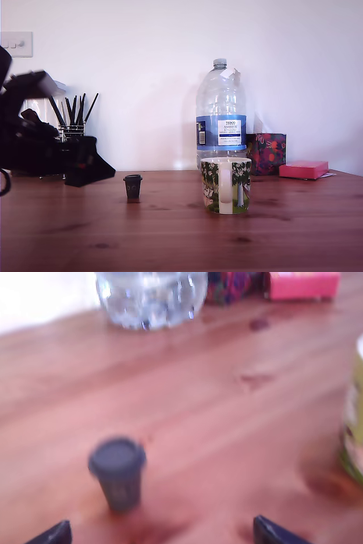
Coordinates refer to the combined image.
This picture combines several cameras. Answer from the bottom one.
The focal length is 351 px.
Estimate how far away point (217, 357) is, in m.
0.390
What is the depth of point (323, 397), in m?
0.314
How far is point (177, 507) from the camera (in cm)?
23.1
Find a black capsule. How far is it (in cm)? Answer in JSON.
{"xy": [118, 472], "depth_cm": 20.2}
